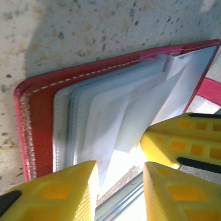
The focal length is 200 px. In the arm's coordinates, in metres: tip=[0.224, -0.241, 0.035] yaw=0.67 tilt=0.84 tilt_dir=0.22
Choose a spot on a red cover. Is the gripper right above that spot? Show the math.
Red cover: pixel (39, 104)
Where the gripper would land: (96, 148)
Offset right in the picture ≈ -0.016 m
Offset up in the picture ≈ 0.041 m
Picture right, in the arm's axes = (cos(yaw), sin(yaw)) = (cos(0.67), sin(0.67)) = (0.784, 0.621)
Picture up, in the arm's axes = (-sin(yaw), cos(yaw)) = (-0.621, 0.784)
Move = offset right · picture right + offset up · picture up = -0.016 · (0.784, 0.621) + 0.041 · (-0.621, 0.784) = (-0.038, 0.022) m
Target = tip + move = (0.224, -0.241) + (-0.038, 0.022) = (0.186, -0.219) m
Distance to move = √((-0.038)² + 0.022²) = 0.044 m
Lined up (within 0.02 m)? 0.044 ≥ 0.02, so no
